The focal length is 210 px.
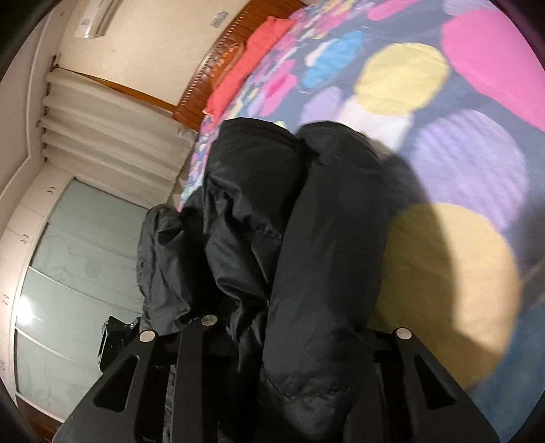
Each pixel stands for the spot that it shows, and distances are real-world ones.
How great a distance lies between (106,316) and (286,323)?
242.0 cm

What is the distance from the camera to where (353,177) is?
8.0cm

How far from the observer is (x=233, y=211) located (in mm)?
92

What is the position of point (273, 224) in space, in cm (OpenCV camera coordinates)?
(-0.1, -0.1, 8.6)

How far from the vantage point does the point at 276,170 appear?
0.092 meters

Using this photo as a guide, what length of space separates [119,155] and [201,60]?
130.0cm

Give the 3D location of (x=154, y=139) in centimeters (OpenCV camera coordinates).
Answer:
(-117.7, -86.2, 166.3)

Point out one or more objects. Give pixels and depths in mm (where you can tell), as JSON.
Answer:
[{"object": "wooden headboard", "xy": [218, 65], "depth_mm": 1010}, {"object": "red pillow", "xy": [238, 75], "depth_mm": 986}, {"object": "jacket", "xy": [327, 239], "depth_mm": 72}, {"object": "glass-front wardrobe", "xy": [85, 273]}, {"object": "bedspread", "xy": [477, 153]}]

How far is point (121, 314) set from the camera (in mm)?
1621

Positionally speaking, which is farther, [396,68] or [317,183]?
[396,68]

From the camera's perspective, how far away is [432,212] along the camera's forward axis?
0.086m

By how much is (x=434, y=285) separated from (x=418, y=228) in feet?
0.102

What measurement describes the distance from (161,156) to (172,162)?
5.56 inches

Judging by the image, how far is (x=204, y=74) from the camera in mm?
1295

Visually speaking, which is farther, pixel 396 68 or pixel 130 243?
pixel 130 243

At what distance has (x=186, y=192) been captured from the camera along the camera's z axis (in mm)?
1035

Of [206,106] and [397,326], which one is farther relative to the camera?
[206,106]

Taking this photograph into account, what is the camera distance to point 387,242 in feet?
0.353
